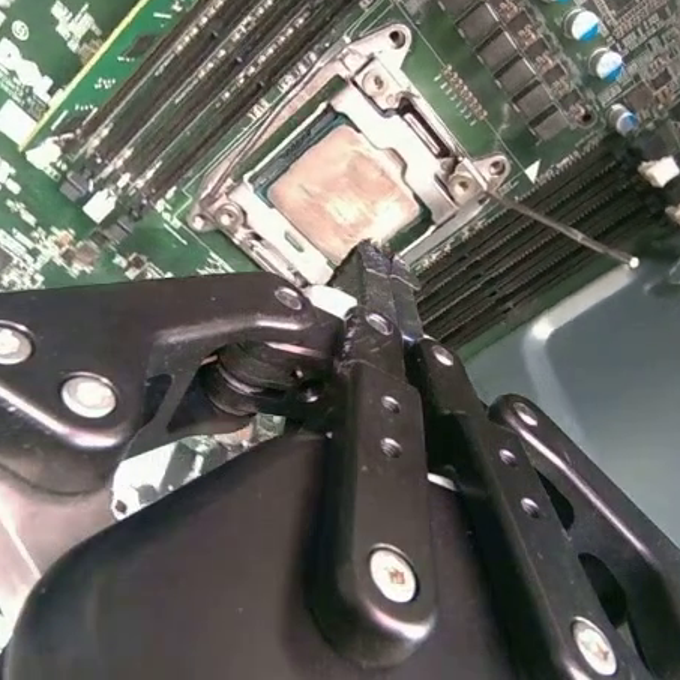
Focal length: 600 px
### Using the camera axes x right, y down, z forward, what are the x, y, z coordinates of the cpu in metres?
0.004, -0.040, 0.209

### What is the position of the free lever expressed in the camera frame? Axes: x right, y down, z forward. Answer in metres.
0.083, -0.032, 0.217

